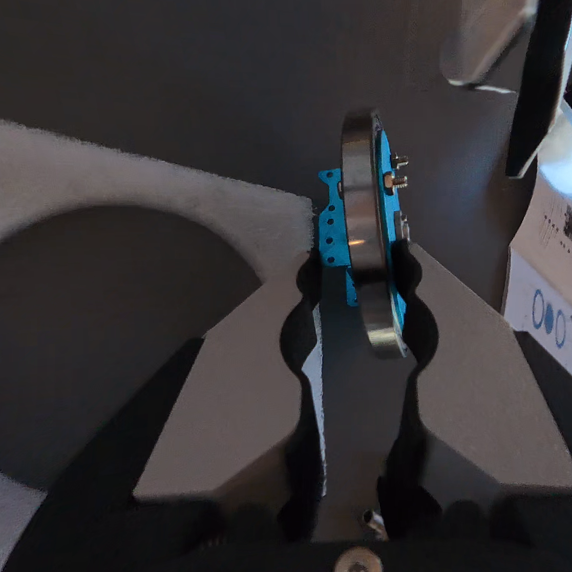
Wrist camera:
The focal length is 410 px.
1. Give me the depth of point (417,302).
3.9 inches.
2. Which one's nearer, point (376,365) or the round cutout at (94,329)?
The round cutout at (94,329).
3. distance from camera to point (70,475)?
2.9 inches.
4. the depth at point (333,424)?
6.8 inches.
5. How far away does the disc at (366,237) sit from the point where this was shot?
4.7 inches.
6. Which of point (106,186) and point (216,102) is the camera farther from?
Point (216,102).
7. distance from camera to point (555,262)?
11.4 inches.
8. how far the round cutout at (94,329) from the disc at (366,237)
3.4 inches.
